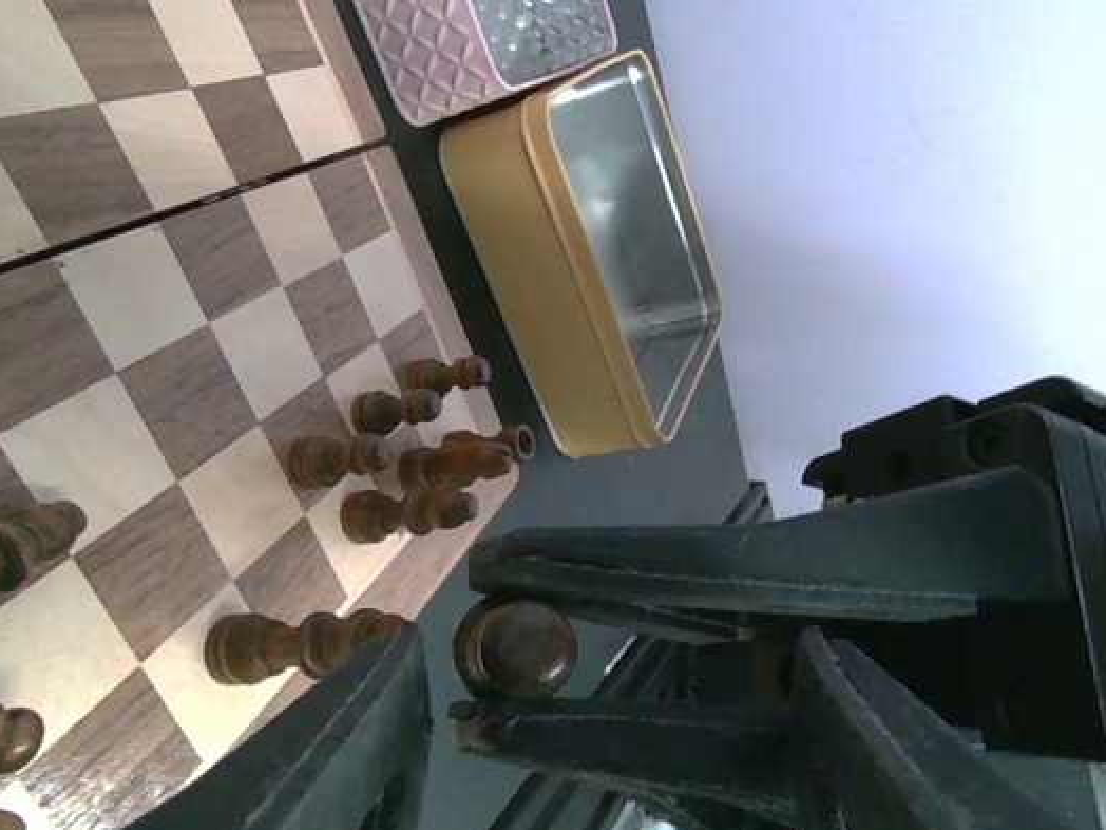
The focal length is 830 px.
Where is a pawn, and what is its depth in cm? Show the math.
Location: (376, 410)
Endpoints: (351, 414), (442, 410)
Size in pixels = sqrt((442 - 351)^2 + (414 - 410)^2) = 91 px
Physical size ≈ 3.0 cm
Distance from the camera = focal length * physical size / size in pixels = 830 * 3.0 / 91 = 27.4 cm
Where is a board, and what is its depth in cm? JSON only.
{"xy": [131, 368], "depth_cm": 19.4}
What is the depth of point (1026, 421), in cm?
12.8
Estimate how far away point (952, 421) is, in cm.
14.5
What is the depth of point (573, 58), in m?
0.488
